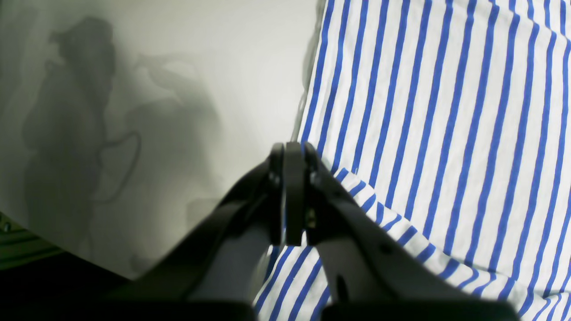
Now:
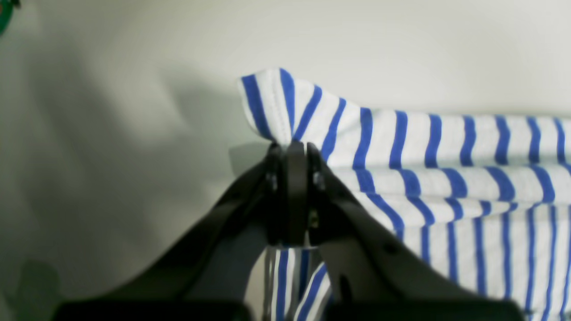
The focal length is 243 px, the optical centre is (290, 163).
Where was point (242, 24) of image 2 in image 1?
out of view
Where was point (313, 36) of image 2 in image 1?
out of view
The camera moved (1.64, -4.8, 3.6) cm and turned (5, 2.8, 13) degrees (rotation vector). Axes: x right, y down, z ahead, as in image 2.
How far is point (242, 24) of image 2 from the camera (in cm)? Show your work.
Same point in image 1: out of view, so can't triangulate
Estimated depth ≈ 20.7 cm
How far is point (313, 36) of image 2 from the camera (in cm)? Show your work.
Same point in image 1: out of view, so can't triangulate
Estimated depth ≈ 19.3 cm
